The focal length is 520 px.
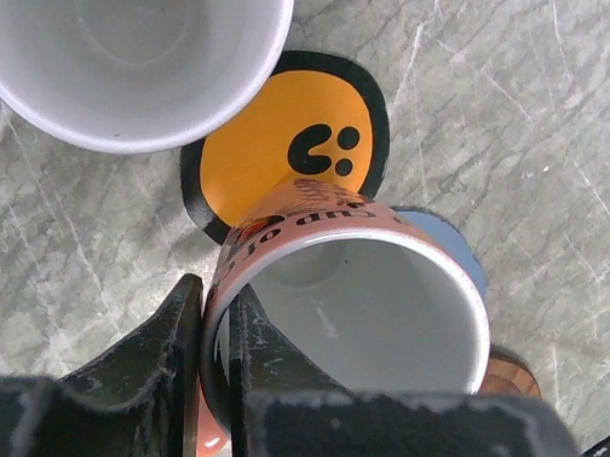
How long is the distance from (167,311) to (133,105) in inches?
1.91

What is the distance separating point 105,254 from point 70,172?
0.122 feet

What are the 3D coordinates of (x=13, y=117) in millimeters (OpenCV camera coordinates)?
(-109, -41, 183)

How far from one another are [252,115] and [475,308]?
11.8cm

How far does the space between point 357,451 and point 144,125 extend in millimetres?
95

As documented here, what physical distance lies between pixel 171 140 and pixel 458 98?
15.5 cm

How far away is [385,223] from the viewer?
0.397 ft

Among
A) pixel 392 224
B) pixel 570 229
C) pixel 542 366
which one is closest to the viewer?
pixel 392 224

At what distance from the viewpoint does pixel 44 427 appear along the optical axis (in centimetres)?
3.1

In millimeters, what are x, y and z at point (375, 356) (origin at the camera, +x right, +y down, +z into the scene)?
(21, 40, 166)

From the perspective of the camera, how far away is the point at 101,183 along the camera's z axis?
20.0 centimetres

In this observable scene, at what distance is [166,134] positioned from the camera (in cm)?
11.0

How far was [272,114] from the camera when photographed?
207 millimetres

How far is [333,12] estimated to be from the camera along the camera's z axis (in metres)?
0.203

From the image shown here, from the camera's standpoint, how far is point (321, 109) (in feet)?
0.695

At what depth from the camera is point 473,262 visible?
0.844 feet

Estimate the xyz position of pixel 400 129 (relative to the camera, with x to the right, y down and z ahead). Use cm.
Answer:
(3.9, -4.2, 22.7)

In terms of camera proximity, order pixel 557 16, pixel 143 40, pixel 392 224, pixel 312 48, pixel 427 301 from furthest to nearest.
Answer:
pixel 557 16
pixel 312 48
pixel 143 40
pixel 427 301
pixel 392 224

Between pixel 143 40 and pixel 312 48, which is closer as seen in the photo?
pixel 143 40

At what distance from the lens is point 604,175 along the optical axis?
263 mm

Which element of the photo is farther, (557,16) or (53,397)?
(557,16)

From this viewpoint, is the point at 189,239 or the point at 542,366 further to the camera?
the point at 542,366

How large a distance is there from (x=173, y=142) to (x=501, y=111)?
17.2 cm
